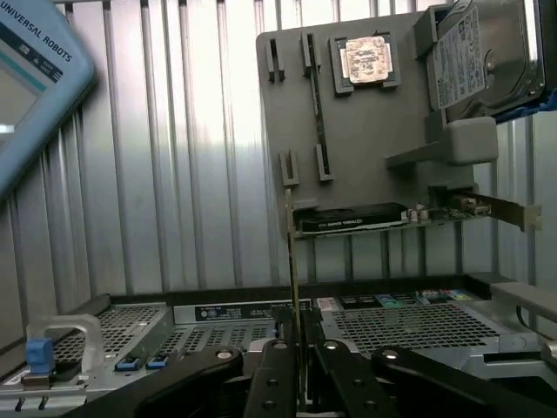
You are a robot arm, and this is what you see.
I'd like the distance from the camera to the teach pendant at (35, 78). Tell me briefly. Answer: Estimated at 12.9 inches.
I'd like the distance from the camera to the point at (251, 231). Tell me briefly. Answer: Estimated at 14.3 inches.
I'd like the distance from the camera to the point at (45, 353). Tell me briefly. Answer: Estimated at 8.3 inches.
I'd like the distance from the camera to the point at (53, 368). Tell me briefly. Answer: Estimated at 8.7 inches.
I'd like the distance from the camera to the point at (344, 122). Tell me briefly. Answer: Estimated at 13.7 inches.
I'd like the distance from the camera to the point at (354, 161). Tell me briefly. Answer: Estimated at 13.8 inches.
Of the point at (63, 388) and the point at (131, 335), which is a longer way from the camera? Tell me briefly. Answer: The point at (131, 335) sits farther back.
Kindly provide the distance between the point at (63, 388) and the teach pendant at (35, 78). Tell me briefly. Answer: Around 11.2 inches.
